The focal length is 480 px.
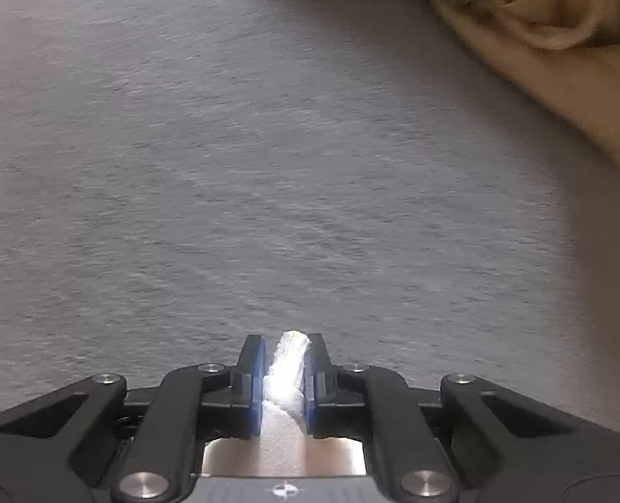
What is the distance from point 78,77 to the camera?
161 mm

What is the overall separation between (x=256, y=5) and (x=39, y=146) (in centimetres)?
10.4

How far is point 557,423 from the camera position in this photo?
0.237 ft

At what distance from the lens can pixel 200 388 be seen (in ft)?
0.290

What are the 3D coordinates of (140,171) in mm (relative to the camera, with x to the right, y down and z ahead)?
(-56, -27, 153)

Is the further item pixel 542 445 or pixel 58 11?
pixel 58 11

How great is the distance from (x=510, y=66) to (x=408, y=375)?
0.138 metres

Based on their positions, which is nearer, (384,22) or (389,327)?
(389,327)

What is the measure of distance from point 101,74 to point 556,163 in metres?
0.186

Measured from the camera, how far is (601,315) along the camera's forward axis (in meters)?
0.169

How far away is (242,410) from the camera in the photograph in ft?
0.285

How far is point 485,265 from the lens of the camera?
6.49 inches

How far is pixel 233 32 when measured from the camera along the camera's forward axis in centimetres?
17.7

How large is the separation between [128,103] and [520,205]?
15.1 cm

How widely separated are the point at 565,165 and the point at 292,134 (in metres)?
0.117

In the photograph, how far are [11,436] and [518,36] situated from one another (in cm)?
22.5

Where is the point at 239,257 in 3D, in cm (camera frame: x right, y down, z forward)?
(-2.2, 0.2, 15.1)

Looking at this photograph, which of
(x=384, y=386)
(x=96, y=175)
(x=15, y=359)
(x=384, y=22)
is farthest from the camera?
(x=384, y=22)

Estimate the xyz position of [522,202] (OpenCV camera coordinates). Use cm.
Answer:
(8.2, -1.8, 17.5)

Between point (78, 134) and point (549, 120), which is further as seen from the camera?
point (549, 120)

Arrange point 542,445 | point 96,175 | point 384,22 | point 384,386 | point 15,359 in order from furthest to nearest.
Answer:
point 384,22 > point 96,175 > point 15,359 > point 384,386 > point 542,445

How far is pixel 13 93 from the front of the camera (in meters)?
0.153

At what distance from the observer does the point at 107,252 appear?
5.59 inches
